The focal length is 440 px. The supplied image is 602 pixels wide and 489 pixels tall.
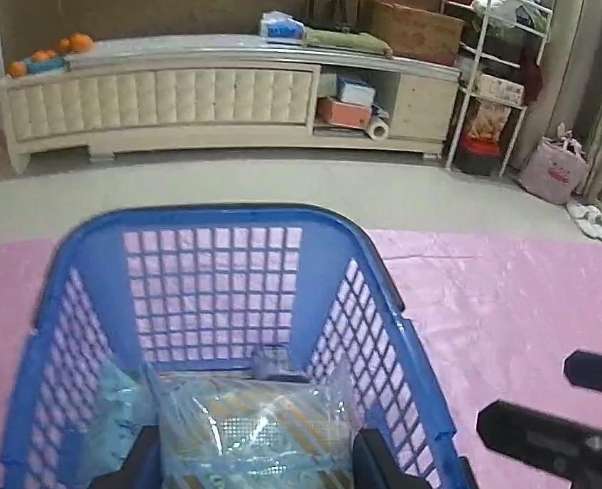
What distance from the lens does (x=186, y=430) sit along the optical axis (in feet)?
0.340

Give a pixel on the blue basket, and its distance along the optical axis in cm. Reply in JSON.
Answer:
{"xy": [223, 226], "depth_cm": 26.1}

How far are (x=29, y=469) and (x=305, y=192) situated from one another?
1.319 m

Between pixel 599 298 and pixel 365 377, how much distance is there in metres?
0.433

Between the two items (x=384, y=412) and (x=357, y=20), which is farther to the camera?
(x=357, y=20)

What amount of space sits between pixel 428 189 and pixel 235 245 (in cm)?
141.4

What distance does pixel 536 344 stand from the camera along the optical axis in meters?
0.386

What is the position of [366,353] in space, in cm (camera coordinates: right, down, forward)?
(3.6, 5.8, 22.8)

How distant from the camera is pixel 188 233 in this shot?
0.850ft

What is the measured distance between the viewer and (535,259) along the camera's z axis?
50.9cm

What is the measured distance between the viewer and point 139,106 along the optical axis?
4.514 ft

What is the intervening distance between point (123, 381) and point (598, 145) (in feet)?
7.051

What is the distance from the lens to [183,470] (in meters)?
0.097

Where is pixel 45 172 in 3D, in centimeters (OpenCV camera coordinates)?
(-91.4, -30.0, 138.5)

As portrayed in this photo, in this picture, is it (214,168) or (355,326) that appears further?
(214,168)

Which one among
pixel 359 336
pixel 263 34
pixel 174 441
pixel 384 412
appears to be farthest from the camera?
pixel 263 34

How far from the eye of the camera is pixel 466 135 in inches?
65.88

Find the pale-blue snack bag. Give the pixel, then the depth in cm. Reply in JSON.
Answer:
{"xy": [262, 470], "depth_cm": 9.7}

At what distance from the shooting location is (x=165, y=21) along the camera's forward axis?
1514 mm
